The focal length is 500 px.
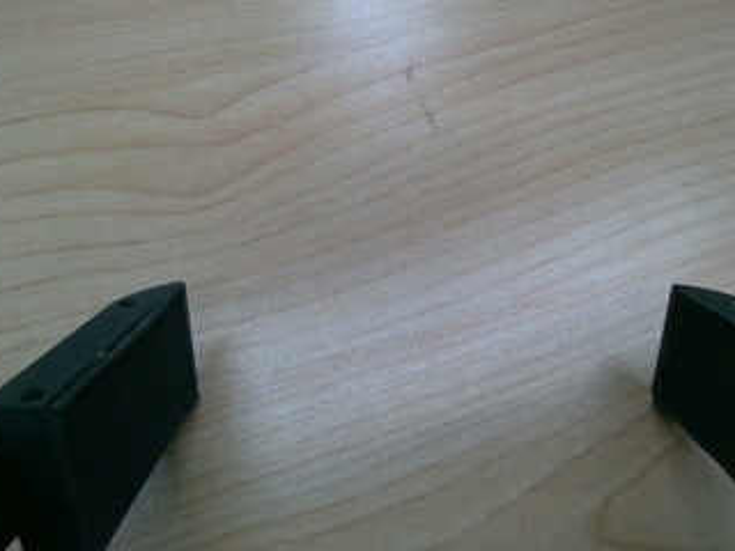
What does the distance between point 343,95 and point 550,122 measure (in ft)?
0.182

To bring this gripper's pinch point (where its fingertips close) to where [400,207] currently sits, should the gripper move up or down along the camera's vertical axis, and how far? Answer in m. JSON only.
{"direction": "up", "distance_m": 0.024}

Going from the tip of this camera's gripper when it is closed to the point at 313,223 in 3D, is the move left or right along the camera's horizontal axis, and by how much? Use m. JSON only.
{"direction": "left", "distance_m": 0.025}

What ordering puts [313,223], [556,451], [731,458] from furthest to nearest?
1. [313,223]
2. [556,451]
3. [731,458]

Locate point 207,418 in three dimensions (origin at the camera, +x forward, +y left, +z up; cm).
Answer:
(9.8, 3.1, -2.8)

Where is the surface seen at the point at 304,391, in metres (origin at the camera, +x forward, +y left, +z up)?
(0.100, 0.013, -0.023)

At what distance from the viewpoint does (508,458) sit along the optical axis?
0.093 metres

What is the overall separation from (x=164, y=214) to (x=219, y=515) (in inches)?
2.68

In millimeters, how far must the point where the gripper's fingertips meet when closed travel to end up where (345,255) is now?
21

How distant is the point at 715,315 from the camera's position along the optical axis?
2.86 inches

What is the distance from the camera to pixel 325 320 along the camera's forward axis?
0.106 m

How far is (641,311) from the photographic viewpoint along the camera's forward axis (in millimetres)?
106

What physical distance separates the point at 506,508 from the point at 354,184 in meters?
0.078

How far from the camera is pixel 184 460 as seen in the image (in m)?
0.094

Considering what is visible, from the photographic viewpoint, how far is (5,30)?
14.9 cm

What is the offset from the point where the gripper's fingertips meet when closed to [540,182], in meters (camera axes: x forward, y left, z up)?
(0.008, -0.030, 0.030)

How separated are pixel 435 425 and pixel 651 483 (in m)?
0.041

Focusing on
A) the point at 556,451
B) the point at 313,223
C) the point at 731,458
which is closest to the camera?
the point at 731,458

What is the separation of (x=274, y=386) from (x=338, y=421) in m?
0.015

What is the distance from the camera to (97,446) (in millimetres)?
64

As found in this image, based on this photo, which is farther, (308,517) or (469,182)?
(469,182)

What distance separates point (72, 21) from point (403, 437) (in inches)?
6.06

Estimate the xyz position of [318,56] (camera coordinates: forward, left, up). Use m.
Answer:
(0.143, 0.014, 0.063)

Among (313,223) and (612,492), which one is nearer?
(612,492)

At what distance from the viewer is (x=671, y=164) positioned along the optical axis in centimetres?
12.3

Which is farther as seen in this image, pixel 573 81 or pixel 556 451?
pixel 573 81

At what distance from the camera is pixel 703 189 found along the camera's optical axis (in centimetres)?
12.0
